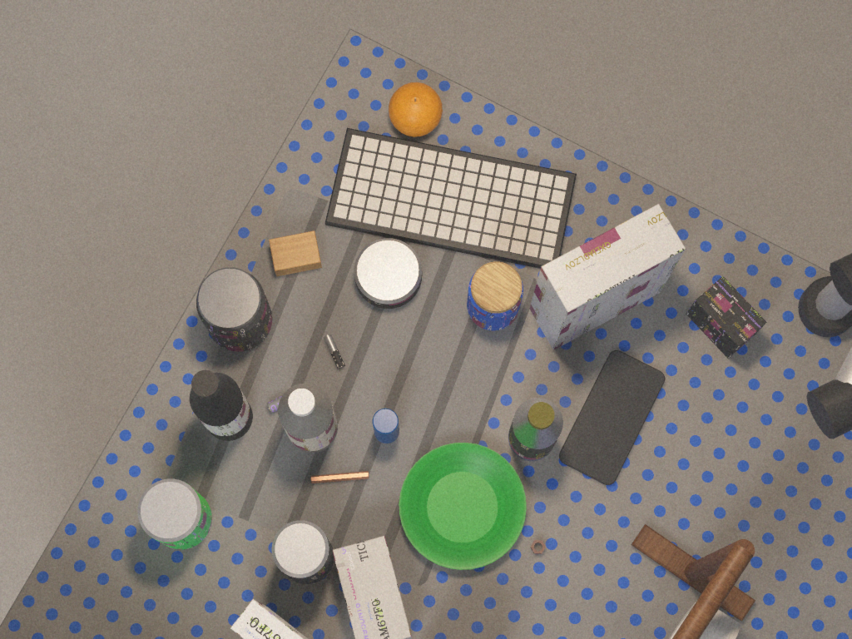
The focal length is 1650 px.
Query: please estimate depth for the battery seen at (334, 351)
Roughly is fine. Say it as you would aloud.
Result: Two hundred six centimetres.
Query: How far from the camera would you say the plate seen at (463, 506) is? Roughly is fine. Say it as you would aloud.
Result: Two hundred three centimetres.
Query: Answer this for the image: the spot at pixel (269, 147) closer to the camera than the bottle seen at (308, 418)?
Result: No.
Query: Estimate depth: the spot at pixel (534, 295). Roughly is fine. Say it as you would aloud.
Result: Two hundred one centimetres.
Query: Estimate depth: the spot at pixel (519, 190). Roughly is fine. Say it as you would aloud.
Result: Two hundred ten centimetres.
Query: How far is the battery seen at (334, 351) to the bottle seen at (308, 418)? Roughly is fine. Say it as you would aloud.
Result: Nineteen centimetres.
